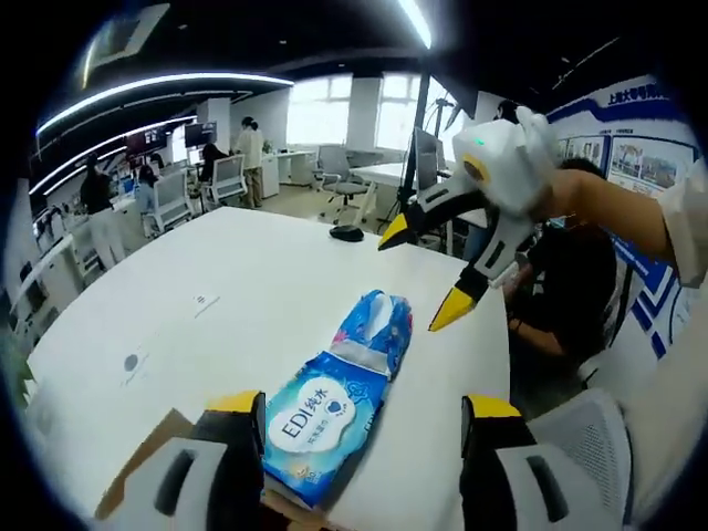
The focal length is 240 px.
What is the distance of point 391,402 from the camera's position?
11.26 inches

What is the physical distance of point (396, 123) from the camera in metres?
3.428

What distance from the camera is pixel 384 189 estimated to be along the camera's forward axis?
8.484 feet

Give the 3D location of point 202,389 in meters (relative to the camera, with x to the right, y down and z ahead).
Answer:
(-0.236, 0.148, 0.257)

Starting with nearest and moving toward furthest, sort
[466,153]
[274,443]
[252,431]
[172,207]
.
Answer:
[252,431] → [466,153] → [274,443] → [172,207]

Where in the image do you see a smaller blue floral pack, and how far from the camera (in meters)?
[378,321], 0.325 meters

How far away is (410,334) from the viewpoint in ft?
1.284

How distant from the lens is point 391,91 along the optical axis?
10.226 feet

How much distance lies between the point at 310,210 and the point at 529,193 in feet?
10.535

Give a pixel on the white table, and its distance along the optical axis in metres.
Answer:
[256,288], 0.458 metres

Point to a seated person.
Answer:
(570, 277)

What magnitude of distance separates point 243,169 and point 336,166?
127.5 cm

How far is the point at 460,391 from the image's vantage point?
301 millimetres

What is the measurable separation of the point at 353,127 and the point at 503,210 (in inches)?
181.84

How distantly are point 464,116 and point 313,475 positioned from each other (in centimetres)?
435.5

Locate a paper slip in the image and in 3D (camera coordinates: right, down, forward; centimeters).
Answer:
(205,302), at (-33.1, 2.9, 40.2)

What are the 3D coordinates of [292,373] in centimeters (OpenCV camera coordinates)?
(-10.3, 12.2, 30.9)

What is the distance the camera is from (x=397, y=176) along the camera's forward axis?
180.9cm

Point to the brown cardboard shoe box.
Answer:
(137, 455)

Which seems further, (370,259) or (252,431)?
(370,259)

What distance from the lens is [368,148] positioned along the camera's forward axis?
380.1 centimetres

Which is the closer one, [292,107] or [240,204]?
[240,204]
